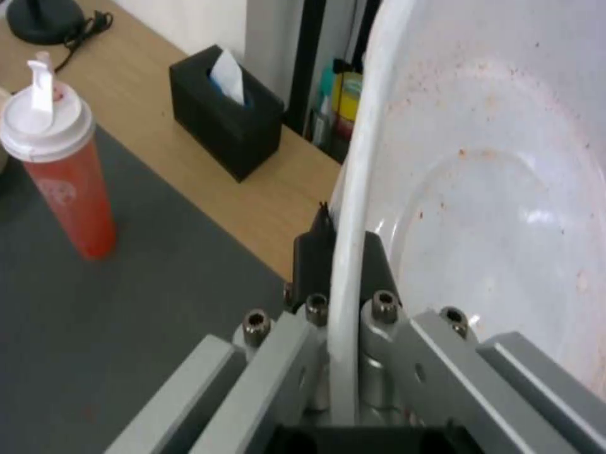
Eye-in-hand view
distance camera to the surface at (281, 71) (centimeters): 86
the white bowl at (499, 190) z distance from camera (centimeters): 17
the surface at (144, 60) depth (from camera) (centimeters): 73
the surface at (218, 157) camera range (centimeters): 63
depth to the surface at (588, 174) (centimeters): 16
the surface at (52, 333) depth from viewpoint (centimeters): 41
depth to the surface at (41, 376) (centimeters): 39
